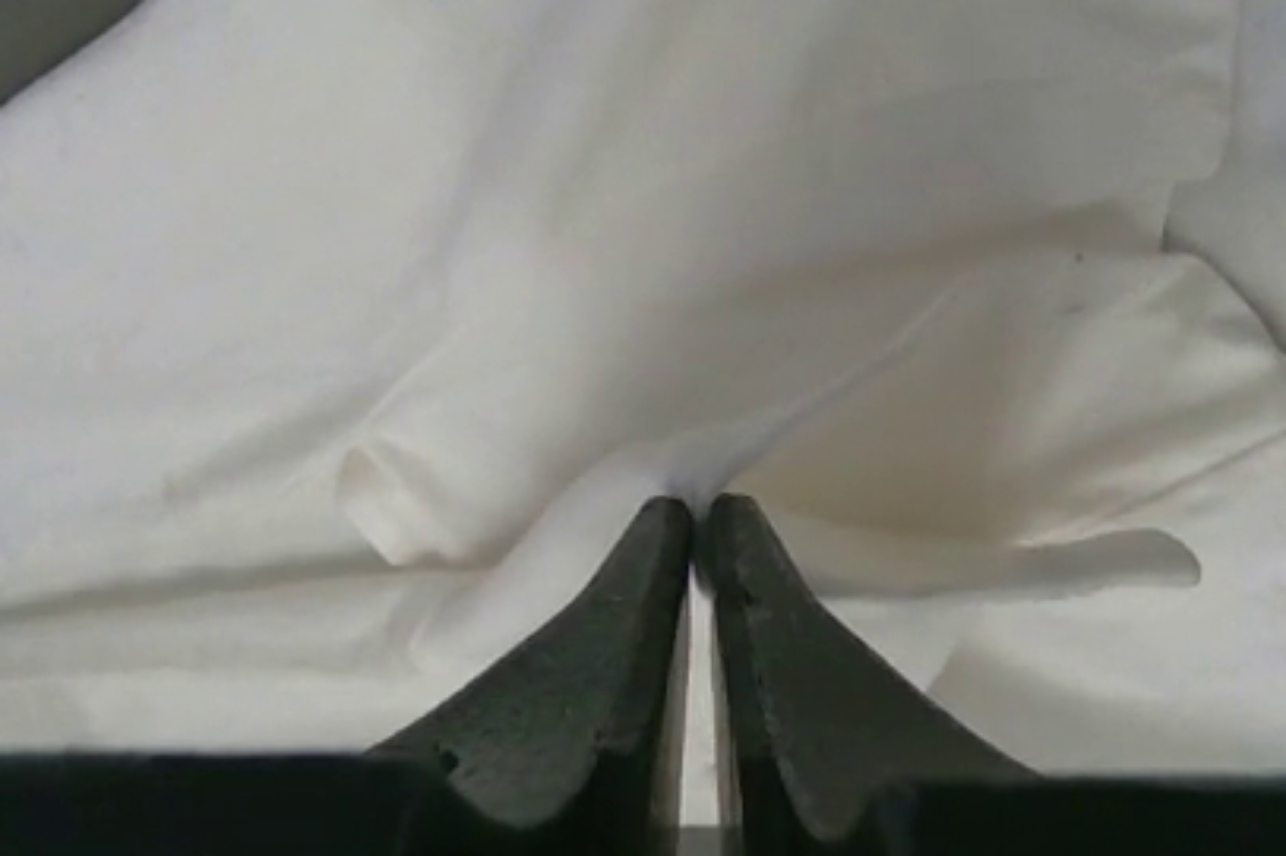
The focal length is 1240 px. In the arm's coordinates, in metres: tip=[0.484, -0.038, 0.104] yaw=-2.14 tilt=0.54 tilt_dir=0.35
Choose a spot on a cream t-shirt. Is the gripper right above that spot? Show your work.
Cream t-shirt: pixel (763, 58)
Where the gripper would land: (908, 242)
Error right in the picture ≈ -0.027 m
Error up in the picture ≈ 0.029 m
Picture right, in the arm's axes = (cos(yaw), sin(yaw)) = (cos(-2.14), sin(-2.14)) = (-0.539, -0.842)
Picture up, in the arm's axes = (-sin(yaw), cos(yaw)) = (0.842, -0.539)
Move = error right × picture right + error up × picture up = -0.027 × (-0.539, -0.842) + 0.029 × (0.842, -0.539) = (0.039, 0.007) m
New position = tip + move = (0.484, -0.038) + (0.039, 0.007) = (0.523, -0.031) m
Distance to move = √(0.039² + 0.007²) = 0.040 m
Lined up (within 0.02 m)? 0.040 ≥ 0.02, so no
